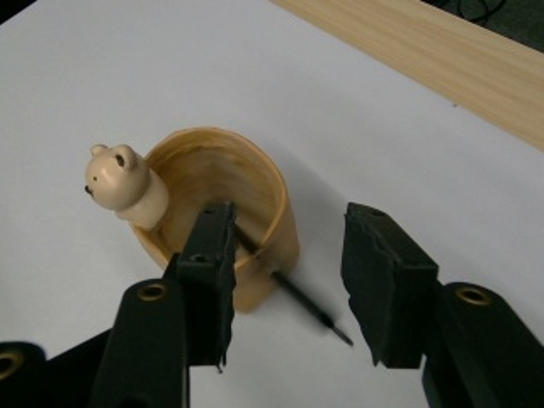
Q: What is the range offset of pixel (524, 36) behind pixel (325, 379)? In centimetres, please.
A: about 96.9 cm
